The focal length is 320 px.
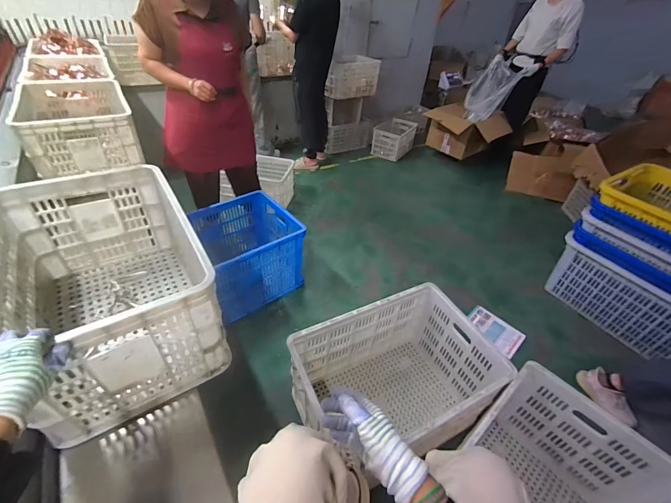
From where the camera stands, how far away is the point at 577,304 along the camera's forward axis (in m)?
1.98

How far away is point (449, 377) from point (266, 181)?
1725 millimetres

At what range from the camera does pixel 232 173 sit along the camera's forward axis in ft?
6.78

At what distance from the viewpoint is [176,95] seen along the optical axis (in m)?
1.58

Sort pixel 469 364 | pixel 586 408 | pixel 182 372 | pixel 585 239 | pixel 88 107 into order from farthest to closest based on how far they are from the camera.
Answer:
pixel 585 239
pixel 88 107
pixel 469 364
pixel 586 408
pixel 182 372

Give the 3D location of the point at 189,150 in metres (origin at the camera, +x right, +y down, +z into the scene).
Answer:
(-0.808, -0.559, 1.749)

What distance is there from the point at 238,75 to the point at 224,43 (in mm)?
187

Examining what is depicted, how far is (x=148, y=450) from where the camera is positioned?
1.997 feet

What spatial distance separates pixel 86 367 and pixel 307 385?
0.67 meters

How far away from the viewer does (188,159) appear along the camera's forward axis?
5.855ft

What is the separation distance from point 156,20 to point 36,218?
110.0 centimetres

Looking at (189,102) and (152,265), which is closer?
(152,265)

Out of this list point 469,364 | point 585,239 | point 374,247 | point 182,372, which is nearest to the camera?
point 182,372

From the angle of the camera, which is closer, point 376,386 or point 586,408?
point 586,408

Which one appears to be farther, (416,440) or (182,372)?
(416,440)

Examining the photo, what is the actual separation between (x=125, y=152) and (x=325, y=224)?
1638mm

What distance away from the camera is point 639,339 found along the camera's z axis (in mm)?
1683

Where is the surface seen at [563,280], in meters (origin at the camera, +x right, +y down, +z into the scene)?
(1.471, 0.187, 2.038)

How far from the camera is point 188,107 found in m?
1.62

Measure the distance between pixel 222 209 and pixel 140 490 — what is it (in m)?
1.53

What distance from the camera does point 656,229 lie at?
1.53 metres

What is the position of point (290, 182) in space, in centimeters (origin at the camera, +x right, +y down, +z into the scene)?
(-36.9, -56.1, 257.5)

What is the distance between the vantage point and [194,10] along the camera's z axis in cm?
136.8
